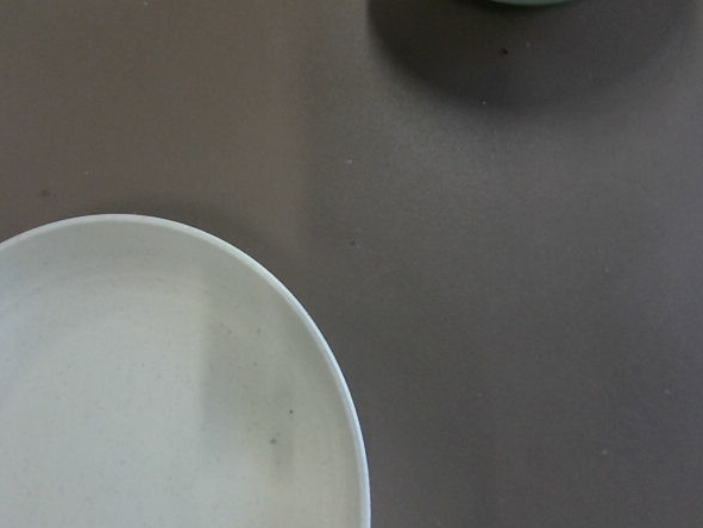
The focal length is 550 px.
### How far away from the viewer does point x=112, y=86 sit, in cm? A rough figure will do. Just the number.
25

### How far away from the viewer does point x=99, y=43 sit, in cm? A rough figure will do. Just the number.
26

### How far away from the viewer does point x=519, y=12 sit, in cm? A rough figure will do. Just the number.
23

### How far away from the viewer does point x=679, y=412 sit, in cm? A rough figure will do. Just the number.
19

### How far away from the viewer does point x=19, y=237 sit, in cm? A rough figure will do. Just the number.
22

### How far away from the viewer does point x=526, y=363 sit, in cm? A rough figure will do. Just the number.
20

